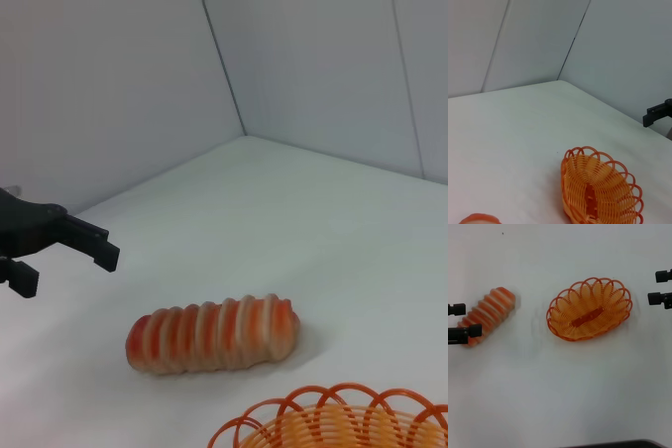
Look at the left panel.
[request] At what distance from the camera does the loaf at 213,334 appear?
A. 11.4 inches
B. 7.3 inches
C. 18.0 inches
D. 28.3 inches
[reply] C
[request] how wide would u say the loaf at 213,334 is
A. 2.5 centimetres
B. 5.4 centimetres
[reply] B
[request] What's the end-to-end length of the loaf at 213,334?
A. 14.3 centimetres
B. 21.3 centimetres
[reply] A
